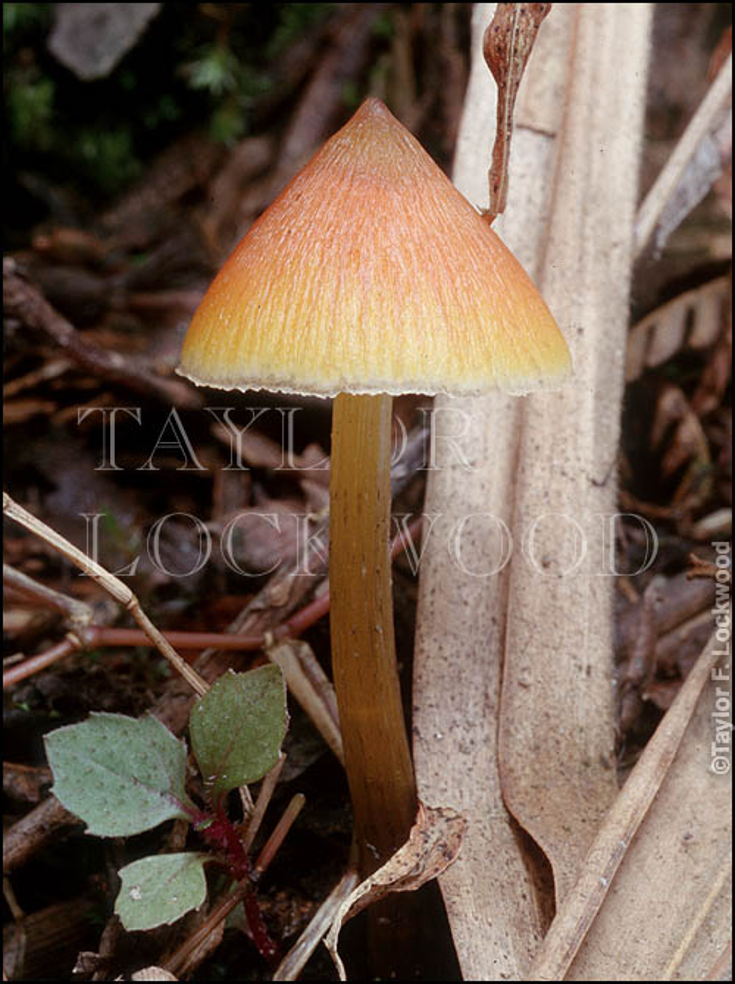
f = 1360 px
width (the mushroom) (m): 0.030
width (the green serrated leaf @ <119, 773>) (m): 0.012
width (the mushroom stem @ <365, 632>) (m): 0.005
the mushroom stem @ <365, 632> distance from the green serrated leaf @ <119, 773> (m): 0.025
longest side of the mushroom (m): 0.061
